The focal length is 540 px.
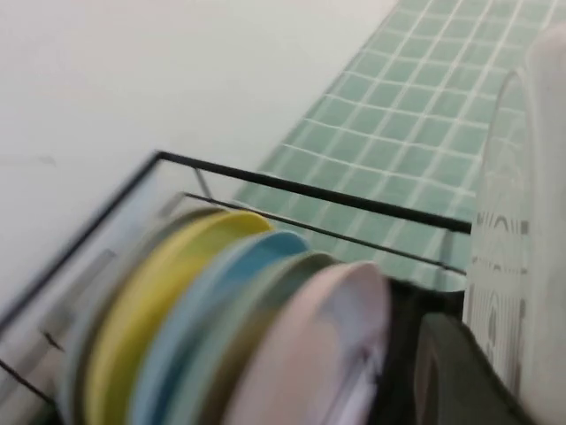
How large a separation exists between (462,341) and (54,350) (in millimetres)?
447

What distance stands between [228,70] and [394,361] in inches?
13.88

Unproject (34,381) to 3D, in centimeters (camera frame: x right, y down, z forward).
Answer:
(-21.3, 13.9, 46.0)

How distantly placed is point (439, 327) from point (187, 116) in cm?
48.7

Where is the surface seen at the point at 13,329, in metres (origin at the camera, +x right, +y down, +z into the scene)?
(-0.216, 0.089, 0.432)

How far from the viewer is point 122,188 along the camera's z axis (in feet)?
1.665

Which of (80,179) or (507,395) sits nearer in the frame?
(507,395)

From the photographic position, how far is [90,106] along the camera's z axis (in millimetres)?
460

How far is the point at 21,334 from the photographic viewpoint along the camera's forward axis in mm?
438

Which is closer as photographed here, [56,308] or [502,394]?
[502,394]

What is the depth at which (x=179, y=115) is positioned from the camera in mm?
547

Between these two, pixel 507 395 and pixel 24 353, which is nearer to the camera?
pixel 507 395

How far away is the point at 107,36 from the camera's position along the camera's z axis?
0.458 meters

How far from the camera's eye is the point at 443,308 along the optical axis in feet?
1.563

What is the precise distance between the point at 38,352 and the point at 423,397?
0.428 metres

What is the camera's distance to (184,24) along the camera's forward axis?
0.527m

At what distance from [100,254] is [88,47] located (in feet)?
0.583

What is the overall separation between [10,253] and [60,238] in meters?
0.047

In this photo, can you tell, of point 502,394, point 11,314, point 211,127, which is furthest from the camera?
point 211,127

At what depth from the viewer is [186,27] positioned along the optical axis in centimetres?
53.0

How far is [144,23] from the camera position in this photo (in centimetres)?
48.7

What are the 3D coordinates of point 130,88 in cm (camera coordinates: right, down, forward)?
(-14.0, -11.7, 49.0)

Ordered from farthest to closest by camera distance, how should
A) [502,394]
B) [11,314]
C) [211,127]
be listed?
[211,127] > [11,314] > [502,394]
